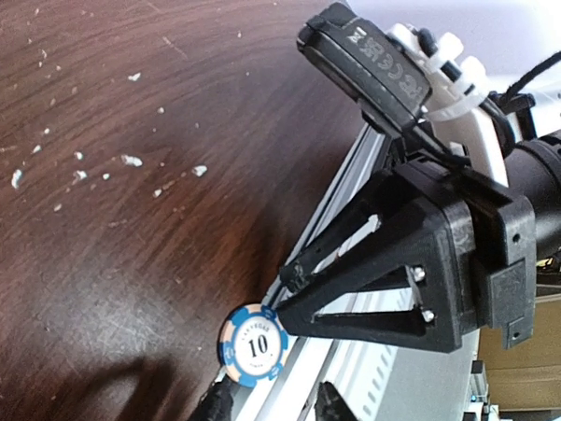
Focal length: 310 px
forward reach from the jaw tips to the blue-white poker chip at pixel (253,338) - 4 cm
